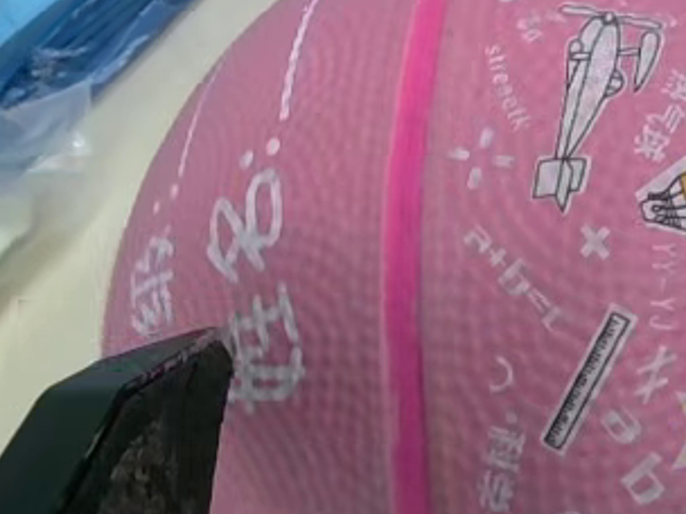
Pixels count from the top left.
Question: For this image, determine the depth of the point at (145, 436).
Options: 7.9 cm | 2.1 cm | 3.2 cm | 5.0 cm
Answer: 7.9 cm

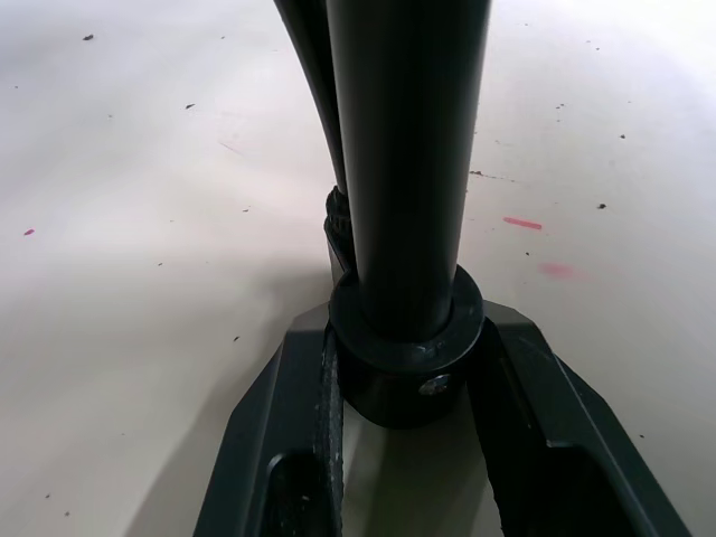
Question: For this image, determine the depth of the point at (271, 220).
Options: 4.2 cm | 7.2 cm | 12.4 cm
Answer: 12.4 cm

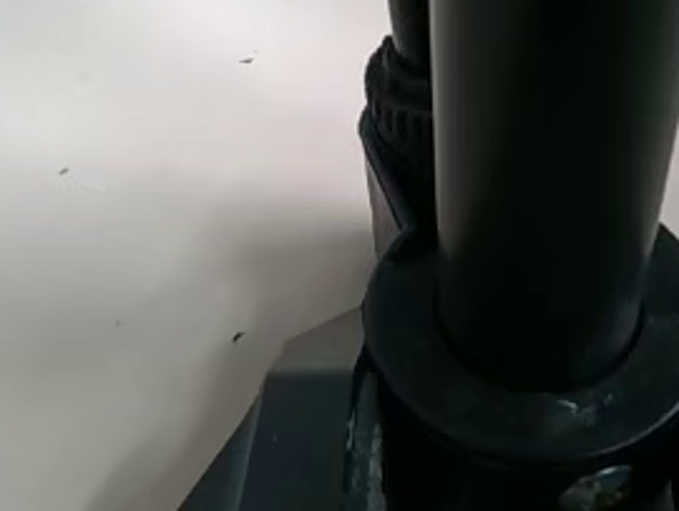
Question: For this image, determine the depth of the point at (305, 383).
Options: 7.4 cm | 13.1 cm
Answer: 7.4 cm

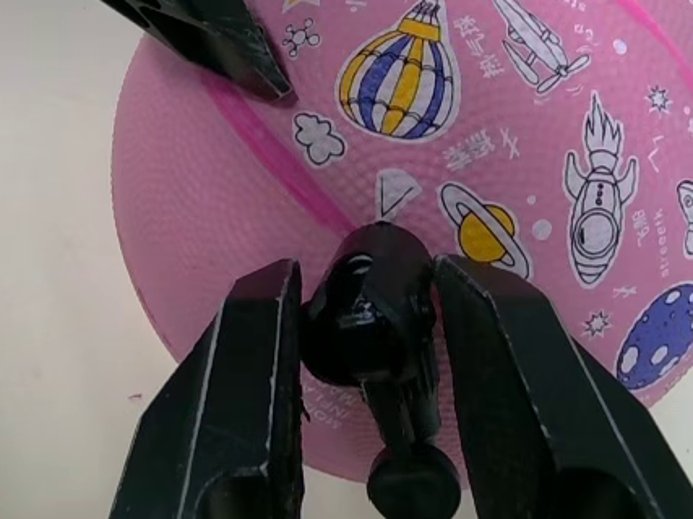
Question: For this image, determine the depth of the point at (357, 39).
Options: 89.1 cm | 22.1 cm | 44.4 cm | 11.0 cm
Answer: 11.0 cm

